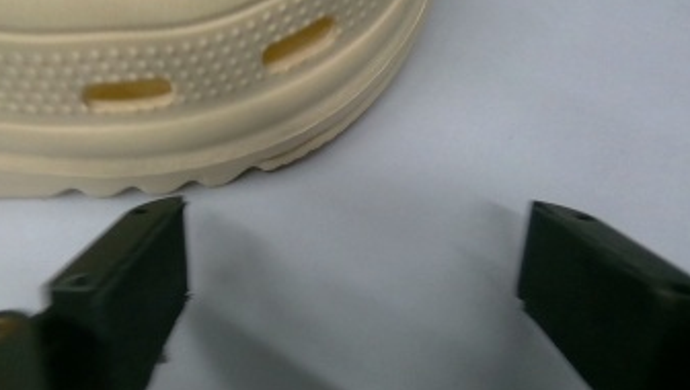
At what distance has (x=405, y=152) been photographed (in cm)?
13.1

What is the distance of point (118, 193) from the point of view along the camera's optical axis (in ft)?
0.389

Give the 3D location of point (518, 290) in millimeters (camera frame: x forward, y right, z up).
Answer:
(115, 43, -24)

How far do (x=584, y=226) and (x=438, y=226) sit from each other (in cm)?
4.5

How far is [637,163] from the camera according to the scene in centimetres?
13.3

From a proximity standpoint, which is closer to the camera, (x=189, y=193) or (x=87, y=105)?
(x=87, y=105)

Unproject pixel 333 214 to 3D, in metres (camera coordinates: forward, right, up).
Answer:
(0.123, -0.003, -0.005)

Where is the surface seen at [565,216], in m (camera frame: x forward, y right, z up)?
(0.084, 0.040, -0.004)

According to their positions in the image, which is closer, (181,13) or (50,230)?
(181,13)

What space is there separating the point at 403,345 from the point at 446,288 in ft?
0.060

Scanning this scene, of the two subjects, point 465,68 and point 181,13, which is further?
point 465,68

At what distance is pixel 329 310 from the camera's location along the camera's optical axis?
113 mm

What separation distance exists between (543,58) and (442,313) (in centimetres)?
8.9

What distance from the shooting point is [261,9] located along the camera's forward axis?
89 millimetres

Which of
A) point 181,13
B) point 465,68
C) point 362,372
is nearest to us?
point 181,13

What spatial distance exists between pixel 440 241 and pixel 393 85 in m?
0.051

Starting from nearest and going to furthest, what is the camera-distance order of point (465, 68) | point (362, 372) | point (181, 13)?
point (181, 13)
point (362, 372)
point (465, 68)

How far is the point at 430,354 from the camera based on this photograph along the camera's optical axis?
0.110 m

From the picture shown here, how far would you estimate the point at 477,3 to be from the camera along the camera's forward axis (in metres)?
0.154

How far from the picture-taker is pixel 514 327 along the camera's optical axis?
0.114 metres

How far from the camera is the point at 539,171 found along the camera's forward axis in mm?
131

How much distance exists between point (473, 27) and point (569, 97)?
0.038 m

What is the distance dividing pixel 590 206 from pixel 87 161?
0.431ft
